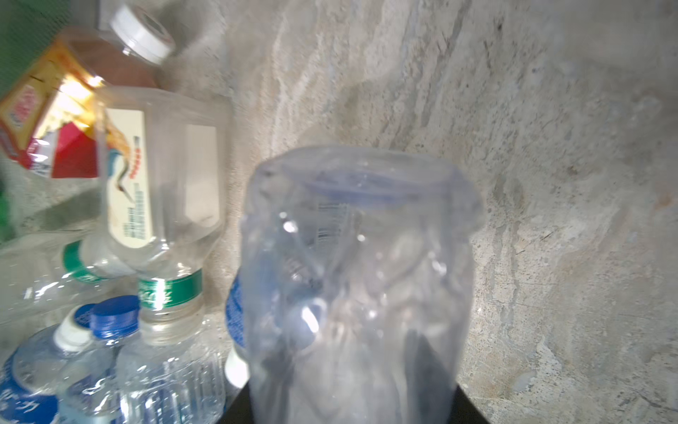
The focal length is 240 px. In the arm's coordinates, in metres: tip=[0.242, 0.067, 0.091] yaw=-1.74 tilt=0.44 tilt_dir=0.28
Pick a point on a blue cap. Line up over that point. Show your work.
Blue cap: at (114, 323)
Where the gripper would land: (368, 272)
Error right in the image ≈ -0.190 m
Error up in the image ≈ -0.036 m
Image right, in the arm's axes = (cos(yaw), sin(yaw)) = (cos(-1.74), sin(-1.74)) = (-0.168, -0.986)
Image up, in the arm's axes = (-sin(yaw), cos(yaw)) = (0.986, -0.168)
Move = error right * image right + error up * image up = -0.190 * (-0.168, -0.986) + (-0.036) * (0.986, -0.168) = (-0.004, 0.193) m
Target = tip + move = (0.242, 0.067) + (-0.004, 0.193) = (0.238, 0.260) m
Length of the move = sqrt((-0.004)^2 + 0.193^2) = 0.193 m
Lined up before the move (within 0.02 m)? 0.193 >= 0.02, so no
